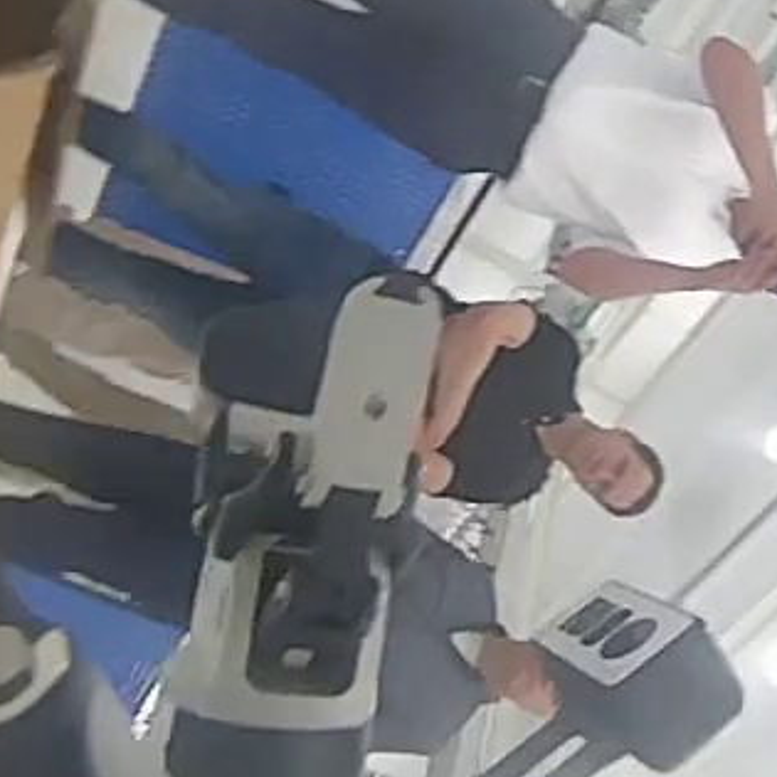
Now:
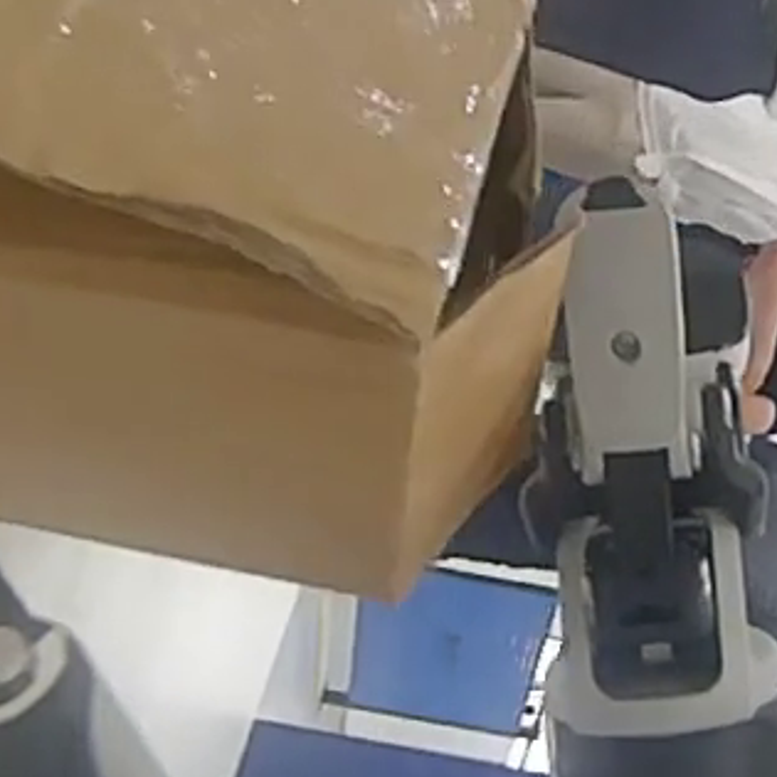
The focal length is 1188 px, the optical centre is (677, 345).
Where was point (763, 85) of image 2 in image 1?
[502, 168]
